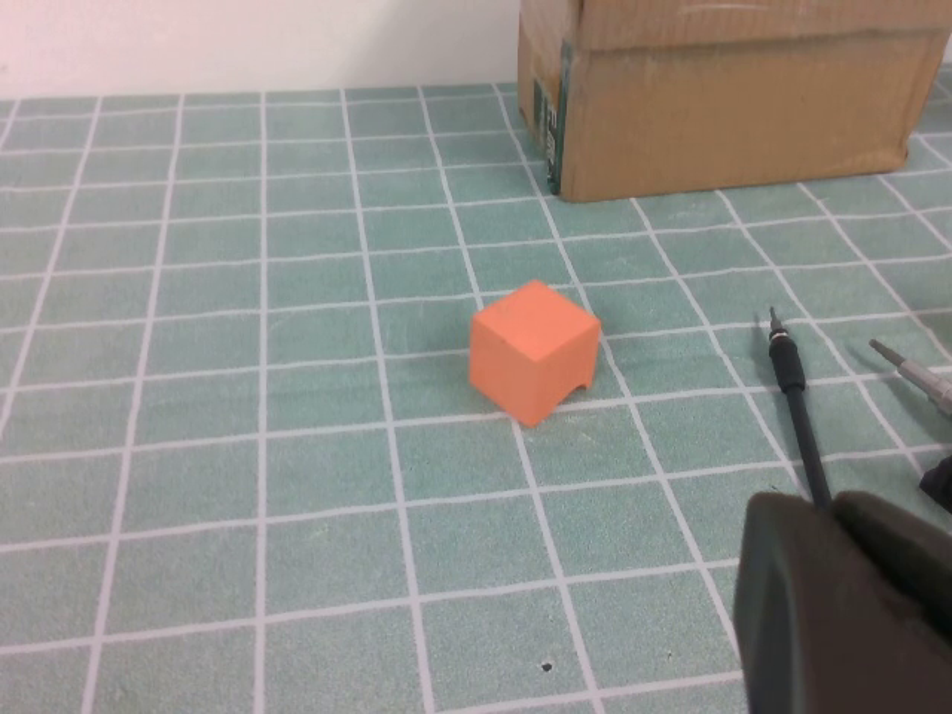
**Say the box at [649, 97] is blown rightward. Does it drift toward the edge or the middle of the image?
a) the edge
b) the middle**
a) the edge

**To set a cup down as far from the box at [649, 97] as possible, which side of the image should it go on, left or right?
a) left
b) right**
a) left

